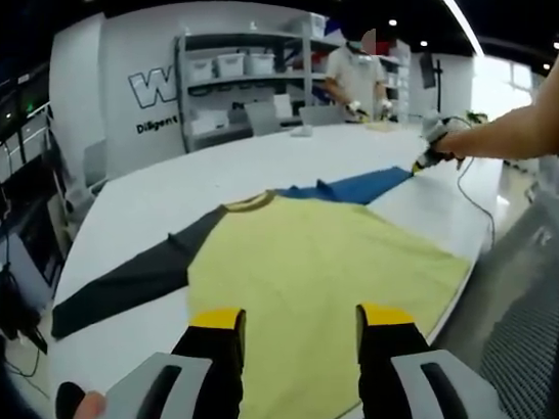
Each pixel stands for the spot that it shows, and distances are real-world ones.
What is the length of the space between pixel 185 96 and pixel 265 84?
54.10 inches

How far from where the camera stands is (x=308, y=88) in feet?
7.746

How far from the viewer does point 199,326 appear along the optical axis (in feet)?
0.275

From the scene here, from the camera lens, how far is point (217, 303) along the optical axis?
9.82 inches

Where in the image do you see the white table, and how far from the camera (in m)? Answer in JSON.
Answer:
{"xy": [155, 204], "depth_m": 0.535}

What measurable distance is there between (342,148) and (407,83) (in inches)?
177.58

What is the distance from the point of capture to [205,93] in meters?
2.343

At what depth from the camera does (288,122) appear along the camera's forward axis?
2.429 meters

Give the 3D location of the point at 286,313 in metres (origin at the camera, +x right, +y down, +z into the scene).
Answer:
(0.005, 0.120, 0.232)

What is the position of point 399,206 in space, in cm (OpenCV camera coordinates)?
(25.5, -0.5, 41.4)

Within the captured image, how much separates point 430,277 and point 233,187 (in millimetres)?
494

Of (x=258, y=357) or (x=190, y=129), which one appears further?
(x=190, y=129)

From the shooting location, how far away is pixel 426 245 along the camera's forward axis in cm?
29.2

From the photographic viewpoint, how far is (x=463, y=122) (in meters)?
0.357

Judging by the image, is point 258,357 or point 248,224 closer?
point 258,357

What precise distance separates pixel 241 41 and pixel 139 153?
5.926 ft

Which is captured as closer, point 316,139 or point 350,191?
point 350,191

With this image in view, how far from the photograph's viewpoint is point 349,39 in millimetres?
1274
